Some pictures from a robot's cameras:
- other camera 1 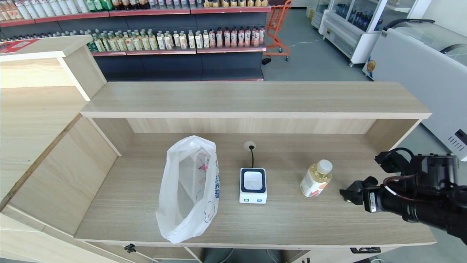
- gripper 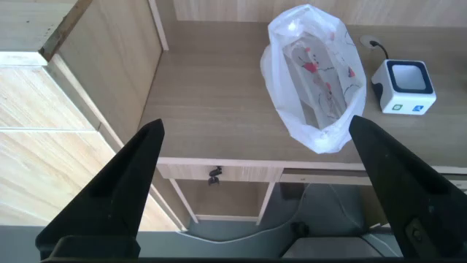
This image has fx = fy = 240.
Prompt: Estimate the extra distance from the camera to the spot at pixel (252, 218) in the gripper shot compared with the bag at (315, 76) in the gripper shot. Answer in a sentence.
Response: The distance from the camera to the spot at pixel (252, 218) in the gripper shot minus the distance to the bag at (315, 76) in the gripper shot comes out to 470 mm.

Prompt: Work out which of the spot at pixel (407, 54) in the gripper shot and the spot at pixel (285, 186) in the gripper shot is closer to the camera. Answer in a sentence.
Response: Between the spot at pixel (407, 54) in the gripper shot and the spot at pixel (285, 186) in the gripper shot, the one that comes first in depth is the spot at pixel (407, 54) in the gripper shot.

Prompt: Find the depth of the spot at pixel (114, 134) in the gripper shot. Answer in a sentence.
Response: The distance from the camera to the spot at pixel (114, 134) in the gripper shot is 424 mm.

